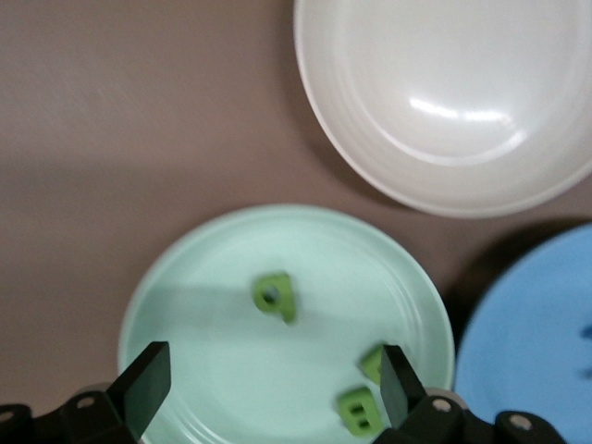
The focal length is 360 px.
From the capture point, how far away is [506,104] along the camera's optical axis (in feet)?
0.69

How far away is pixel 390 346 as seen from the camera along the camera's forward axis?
14.7 centimetres

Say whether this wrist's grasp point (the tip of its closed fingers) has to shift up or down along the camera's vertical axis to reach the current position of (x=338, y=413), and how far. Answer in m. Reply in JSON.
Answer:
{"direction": "down", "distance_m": 0.065}

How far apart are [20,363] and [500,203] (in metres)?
0.32

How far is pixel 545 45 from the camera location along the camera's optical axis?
206mm

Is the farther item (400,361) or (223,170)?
(223,170)

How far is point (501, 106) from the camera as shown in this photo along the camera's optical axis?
8.31 inches

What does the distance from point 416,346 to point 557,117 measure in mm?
162

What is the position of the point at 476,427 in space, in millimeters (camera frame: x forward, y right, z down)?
(102, 51, 58)

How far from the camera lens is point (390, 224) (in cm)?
22.6

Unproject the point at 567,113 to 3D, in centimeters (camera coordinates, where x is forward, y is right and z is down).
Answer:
(20.8, 15.8, -6.6)

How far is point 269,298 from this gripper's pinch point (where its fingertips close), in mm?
61

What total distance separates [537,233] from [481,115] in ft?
0.29

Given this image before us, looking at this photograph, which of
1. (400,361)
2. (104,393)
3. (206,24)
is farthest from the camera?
(206,24)

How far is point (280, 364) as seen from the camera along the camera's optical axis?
23.4cm

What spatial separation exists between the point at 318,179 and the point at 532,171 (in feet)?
0.41

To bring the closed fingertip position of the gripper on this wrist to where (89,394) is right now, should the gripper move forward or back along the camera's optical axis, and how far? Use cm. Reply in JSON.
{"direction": "back", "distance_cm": 5.8}

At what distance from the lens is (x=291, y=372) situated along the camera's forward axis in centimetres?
23.5

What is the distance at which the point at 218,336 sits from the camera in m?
0.23

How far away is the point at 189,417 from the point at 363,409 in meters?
0.11

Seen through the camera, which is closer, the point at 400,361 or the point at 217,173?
the point at 400,361

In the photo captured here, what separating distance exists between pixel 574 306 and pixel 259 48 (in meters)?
0.26

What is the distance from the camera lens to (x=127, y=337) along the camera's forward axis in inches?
8.09

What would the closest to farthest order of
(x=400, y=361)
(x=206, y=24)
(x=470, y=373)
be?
(x=400, y=361), (x=206, y=24), (x=470, y=373)

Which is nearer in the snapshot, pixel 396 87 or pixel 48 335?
pixel 396 87

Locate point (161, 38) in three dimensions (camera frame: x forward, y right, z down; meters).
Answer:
(0.203, -0.079, -0.107)

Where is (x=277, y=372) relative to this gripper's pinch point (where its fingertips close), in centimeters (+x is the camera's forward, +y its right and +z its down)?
(7.1, -0.3, 3.4)
